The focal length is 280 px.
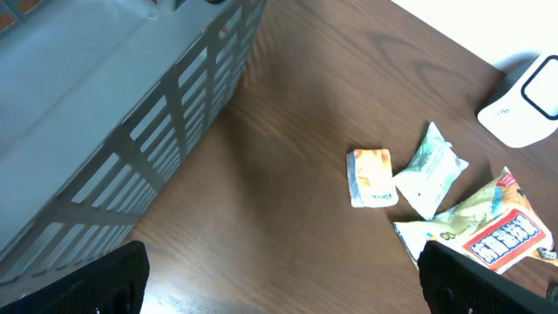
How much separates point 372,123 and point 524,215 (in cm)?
21.3

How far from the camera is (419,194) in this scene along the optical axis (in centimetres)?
37.5

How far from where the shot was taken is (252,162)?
36.3 cm

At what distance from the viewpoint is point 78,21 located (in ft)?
1.110

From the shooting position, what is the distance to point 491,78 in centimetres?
50.1

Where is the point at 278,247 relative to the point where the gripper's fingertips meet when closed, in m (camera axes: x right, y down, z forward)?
(-0.002, 0.074, 0.246)

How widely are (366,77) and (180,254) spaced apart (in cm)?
36.1

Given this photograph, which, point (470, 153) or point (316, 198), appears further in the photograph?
point (470, 153)

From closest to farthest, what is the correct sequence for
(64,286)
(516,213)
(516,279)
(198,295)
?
(64,286), (198,295), (516,213), (516,279)

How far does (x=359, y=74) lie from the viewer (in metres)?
0.439

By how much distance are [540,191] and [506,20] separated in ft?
0.917

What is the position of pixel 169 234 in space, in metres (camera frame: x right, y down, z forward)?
(-0.126, 0.086, 0.319)

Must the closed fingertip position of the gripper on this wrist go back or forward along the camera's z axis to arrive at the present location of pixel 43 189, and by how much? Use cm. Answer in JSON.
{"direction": "back", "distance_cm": 1.7}

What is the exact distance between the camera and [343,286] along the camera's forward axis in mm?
345

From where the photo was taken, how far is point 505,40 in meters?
0.469

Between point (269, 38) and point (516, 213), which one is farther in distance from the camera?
point (269, 38)

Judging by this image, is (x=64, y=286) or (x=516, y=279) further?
(x=516, y=279)

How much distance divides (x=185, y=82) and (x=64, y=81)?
0.263 m

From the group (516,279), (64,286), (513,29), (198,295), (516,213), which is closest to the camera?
(64,286)

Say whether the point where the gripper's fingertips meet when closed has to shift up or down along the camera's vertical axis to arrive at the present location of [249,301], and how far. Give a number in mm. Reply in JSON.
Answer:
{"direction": "down", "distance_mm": 128}

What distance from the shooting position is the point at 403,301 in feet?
1.164

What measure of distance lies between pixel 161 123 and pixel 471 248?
14.48 inches

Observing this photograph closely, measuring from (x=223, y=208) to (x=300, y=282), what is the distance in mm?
126

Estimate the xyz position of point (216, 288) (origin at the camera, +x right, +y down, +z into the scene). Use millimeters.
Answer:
(-72, 145, 314)

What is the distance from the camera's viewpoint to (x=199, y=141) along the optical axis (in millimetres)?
354

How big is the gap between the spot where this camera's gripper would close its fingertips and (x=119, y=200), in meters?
0.126

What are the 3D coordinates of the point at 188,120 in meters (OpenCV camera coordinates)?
(-0.069, -0.028, 0.212)
